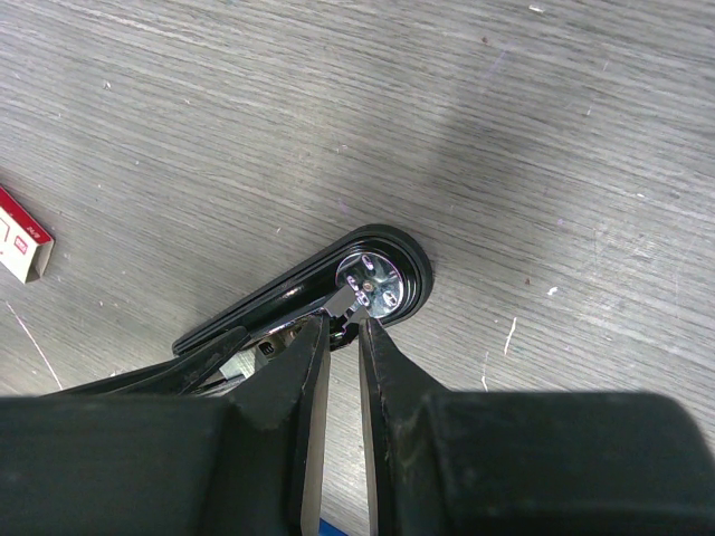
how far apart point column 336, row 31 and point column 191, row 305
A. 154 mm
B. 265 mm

A

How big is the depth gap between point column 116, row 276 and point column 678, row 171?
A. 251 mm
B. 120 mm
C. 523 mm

B

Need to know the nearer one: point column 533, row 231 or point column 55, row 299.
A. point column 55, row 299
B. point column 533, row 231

B

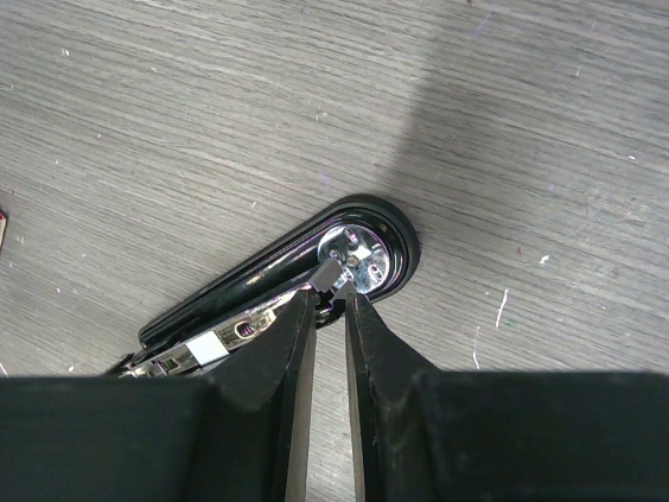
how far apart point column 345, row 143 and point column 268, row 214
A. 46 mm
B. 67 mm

A

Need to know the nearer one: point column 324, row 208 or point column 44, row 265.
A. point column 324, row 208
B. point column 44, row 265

A

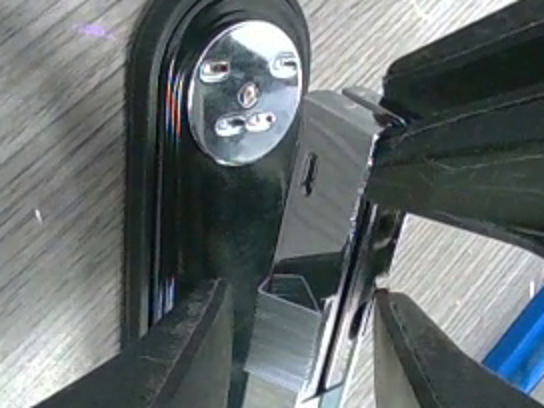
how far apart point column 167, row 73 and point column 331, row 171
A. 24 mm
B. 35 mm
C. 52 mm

B

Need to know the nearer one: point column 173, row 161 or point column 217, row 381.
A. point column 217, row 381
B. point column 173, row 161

A

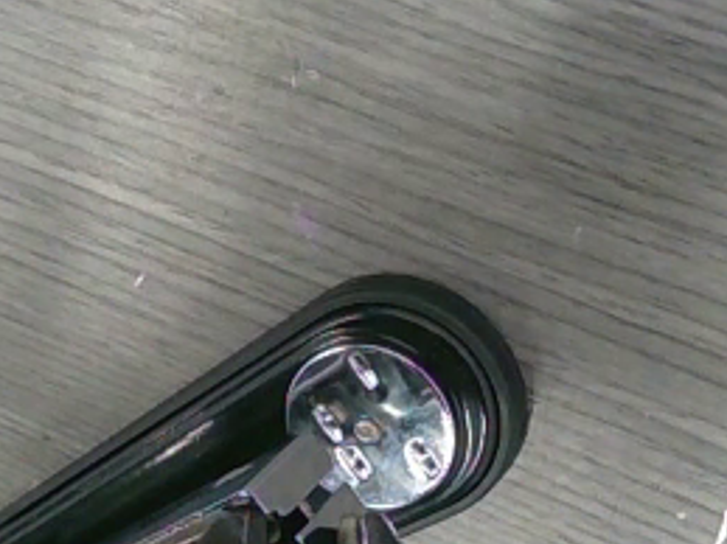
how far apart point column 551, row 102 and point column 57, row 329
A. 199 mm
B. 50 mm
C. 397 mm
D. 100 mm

D

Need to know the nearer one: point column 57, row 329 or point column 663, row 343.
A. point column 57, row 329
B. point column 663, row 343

B

